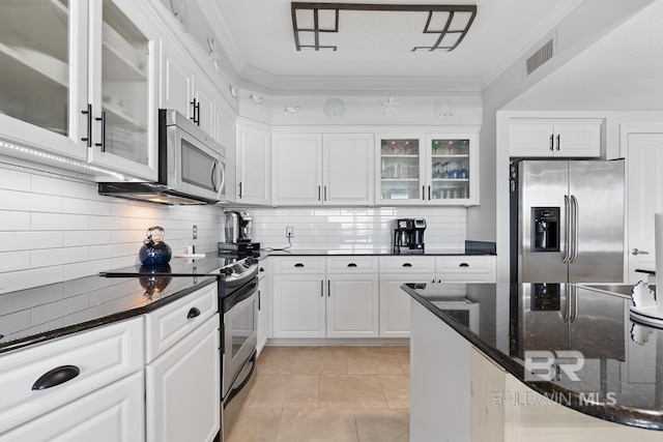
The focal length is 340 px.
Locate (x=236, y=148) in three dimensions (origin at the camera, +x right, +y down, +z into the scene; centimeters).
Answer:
(-91, -69, 321)

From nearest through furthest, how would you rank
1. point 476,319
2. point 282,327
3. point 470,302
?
1. point 476,319
2. point 470,302
3. point 282,327

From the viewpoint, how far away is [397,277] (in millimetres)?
3213

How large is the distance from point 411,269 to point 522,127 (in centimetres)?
170

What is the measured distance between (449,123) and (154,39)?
2796 mm

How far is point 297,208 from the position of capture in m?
3.74

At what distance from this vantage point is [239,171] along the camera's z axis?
3.21m

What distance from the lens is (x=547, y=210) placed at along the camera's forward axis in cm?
295

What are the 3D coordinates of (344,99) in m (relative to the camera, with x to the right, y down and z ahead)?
(0.13, -1.26, 3.49)

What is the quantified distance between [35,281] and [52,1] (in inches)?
40.3

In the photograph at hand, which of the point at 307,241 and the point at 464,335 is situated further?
the point at 307,241

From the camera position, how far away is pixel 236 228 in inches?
126

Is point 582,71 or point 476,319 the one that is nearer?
point 476,319

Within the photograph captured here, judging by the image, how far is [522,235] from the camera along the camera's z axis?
2967 mm

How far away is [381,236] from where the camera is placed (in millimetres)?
3758

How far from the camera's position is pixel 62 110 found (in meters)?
1.10

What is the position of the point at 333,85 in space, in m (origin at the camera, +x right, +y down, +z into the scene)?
(0.02, -1.39, 3.42)

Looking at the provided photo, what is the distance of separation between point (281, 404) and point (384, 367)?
953mm

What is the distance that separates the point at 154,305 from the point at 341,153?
2.64 m

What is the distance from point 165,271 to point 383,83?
9.03 ft

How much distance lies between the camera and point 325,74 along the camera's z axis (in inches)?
131

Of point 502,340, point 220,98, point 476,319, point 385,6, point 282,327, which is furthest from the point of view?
point 282,327

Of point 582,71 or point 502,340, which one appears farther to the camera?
point 582,71
